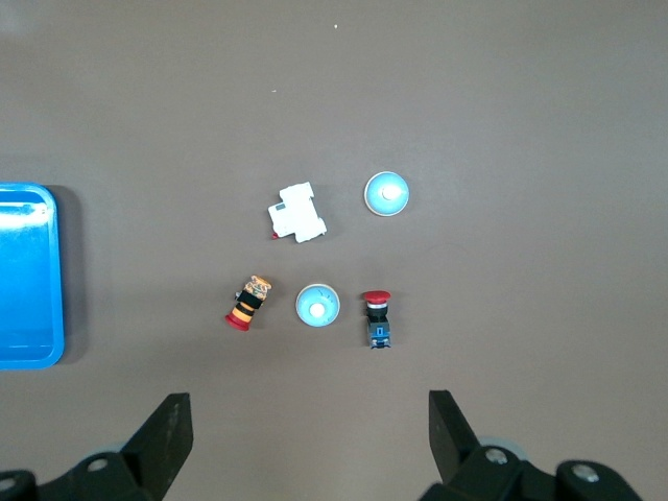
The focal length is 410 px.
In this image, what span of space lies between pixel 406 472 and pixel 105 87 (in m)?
0.732

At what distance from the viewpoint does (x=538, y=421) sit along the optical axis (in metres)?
0.627

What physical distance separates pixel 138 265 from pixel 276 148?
0.267m

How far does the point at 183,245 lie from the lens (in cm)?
59.4

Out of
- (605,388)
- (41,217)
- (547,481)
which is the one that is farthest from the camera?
(605,388)

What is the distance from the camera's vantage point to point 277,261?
0.599m

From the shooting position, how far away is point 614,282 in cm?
61.3

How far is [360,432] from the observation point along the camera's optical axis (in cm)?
62.2

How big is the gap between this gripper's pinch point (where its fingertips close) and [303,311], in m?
0.412

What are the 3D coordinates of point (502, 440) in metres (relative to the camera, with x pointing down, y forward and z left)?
(0.296, 0.629, -0.261)

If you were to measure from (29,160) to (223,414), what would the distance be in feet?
1.544

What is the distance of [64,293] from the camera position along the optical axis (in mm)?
594

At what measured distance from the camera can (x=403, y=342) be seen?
0.613m

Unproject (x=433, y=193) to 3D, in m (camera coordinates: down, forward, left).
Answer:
(-0.087, 0.597, -0.144)

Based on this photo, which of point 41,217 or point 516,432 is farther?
point 516,432

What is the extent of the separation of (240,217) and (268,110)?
0.528 ft

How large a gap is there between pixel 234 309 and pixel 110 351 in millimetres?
208

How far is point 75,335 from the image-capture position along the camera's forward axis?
1.968 feet

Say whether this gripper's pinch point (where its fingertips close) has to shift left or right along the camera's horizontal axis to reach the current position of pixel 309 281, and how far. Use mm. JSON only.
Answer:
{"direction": "left", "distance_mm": 29}

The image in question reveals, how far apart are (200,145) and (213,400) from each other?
382 mm

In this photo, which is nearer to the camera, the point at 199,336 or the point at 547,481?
the point at 547,481

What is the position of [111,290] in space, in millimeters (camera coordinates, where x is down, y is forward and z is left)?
(57, 596, 335)

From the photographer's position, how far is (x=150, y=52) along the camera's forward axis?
57.3cm

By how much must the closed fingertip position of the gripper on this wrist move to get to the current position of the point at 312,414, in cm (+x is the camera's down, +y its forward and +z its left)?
(19.0, 45.4, 2.6)

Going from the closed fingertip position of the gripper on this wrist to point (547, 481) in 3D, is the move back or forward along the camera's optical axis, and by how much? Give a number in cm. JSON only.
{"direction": "back", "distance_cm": 6.3}

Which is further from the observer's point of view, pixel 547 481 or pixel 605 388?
pixel 605 388

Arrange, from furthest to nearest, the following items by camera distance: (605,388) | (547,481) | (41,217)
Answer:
(605,388) > (41,217) > (547,481)
